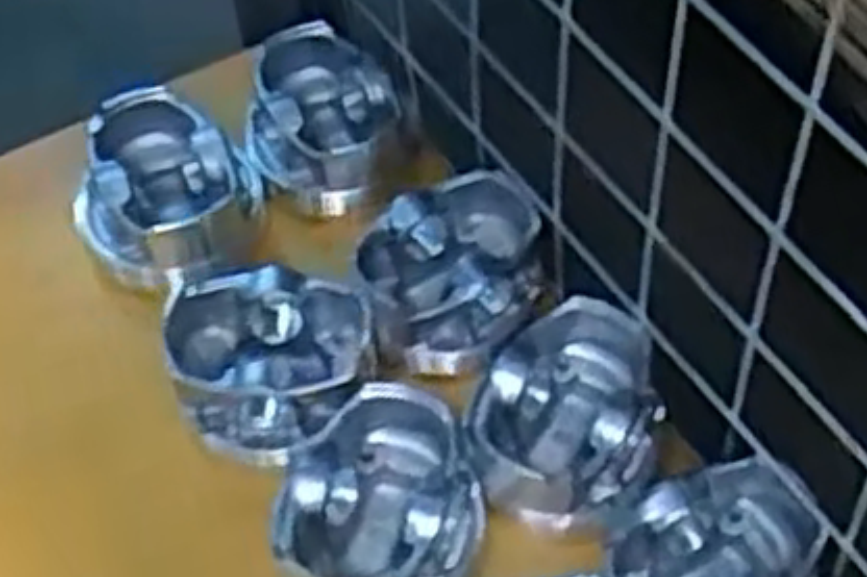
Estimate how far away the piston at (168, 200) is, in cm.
64.5
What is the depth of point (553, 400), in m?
0.543
